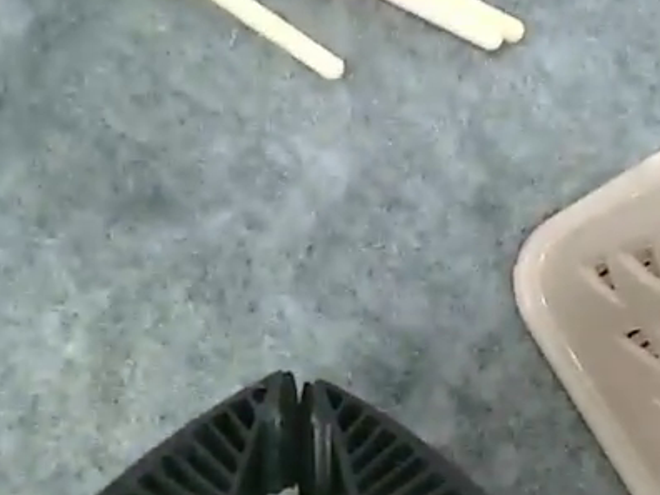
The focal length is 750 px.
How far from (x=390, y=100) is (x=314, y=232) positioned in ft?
0.13

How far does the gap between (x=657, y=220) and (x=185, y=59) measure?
0.11m

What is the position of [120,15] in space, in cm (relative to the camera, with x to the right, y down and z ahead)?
(-4.9, -5.4, 18.0)

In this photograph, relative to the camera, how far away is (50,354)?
0.529ft

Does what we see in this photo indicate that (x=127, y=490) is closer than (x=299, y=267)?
Yes

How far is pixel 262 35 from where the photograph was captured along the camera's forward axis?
186 millimetres

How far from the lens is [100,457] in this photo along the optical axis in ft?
0.52

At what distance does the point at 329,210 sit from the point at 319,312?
0.03 m

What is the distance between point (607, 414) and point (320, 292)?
0.243ft

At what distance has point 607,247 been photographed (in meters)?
0.15

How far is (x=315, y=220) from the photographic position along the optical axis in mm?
179

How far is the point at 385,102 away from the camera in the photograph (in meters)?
0.19

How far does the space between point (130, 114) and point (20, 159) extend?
0.03 metres

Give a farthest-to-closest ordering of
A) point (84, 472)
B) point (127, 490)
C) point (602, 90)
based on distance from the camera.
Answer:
1. point (602, 90)
2. point (84, 472)
3. point (127, 490)

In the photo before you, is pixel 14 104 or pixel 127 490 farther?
pixel 14 104

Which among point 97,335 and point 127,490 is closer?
point 127,490

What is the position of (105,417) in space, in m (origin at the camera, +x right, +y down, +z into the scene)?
(-0.048, 0.036, 0.161)

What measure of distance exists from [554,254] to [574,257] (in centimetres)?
1.1

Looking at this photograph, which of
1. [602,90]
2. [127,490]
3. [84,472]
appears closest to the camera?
[127,490]

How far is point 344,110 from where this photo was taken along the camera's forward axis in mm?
186

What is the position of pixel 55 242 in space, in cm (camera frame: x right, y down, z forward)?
(-6.0, -0.1, 16.6)

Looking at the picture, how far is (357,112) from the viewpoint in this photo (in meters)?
0.19

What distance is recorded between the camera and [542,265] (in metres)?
0.18
